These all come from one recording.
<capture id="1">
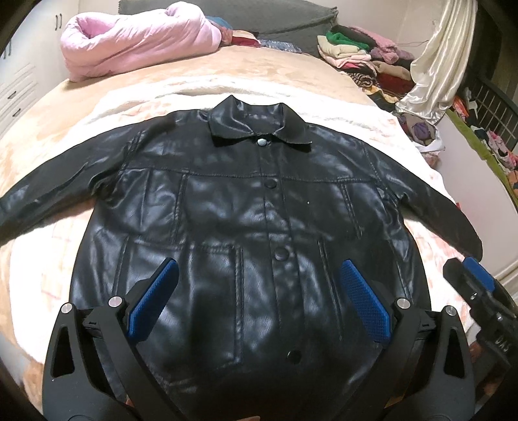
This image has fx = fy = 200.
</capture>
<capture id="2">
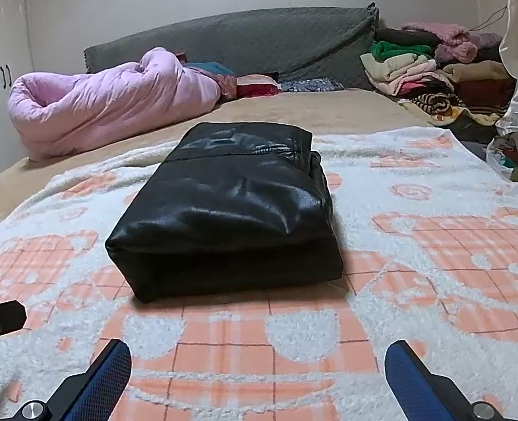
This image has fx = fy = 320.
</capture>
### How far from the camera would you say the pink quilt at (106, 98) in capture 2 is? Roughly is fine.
Its depth is about 40in.

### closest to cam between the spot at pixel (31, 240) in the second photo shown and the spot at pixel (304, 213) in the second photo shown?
The spot at pixel (304, 213) in the second photo shown sits closer.

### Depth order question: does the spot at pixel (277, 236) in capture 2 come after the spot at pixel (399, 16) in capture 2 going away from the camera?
Nope.

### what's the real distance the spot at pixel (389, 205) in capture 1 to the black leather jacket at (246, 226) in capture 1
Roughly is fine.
Roughly 9in in a straight line.

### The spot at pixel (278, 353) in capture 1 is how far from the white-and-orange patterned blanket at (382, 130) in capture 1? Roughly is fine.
approx 27in

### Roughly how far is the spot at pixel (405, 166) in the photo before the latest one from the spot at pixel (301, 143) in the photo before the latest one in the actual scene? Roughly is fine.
About 13in, straight-line.

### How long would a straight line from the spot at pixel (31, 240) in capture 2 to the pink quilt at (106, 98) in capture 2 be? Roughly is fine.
Somewhere around 30in.

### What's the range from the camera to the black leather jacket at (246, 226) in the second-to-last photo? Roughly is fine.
I'd say 9in.

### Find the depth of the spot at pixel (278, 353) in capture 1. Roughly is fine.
I'd say 6in.

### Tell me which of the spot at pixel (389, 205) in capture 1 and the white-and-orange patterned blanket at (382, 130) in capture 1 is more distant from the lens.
The white-and-orange patterned blanket at (382, 130) in capture 1, I'd say.

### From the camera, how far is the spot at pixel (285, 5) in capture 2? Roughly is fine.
Depth: 76in.

